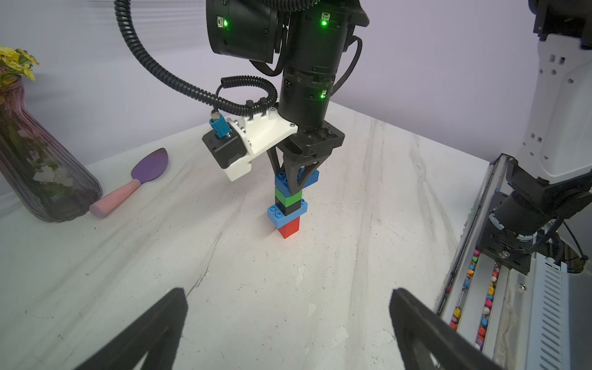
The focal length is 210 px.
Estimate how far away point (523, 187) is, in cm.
33.3
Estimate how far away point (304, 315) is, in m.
0.29
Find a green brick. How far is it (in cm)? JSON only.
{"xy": [288, 201], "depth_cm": 31.8}
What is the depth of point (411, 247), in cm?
37.8
